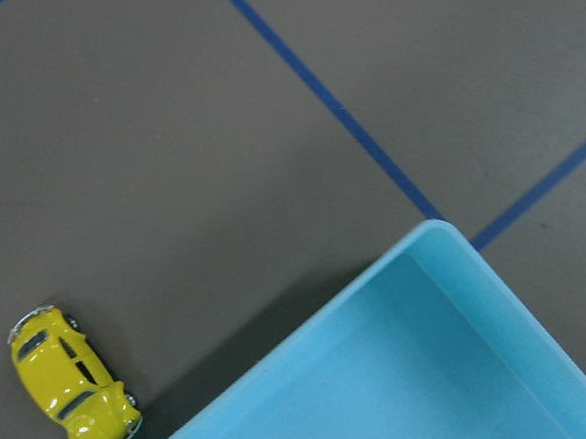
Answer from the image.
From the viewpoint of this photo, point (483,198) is 0.41 metres away.
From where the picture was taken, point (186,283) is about 0.40 metres away.
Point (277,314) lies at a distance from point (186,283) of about 0.07 metres.
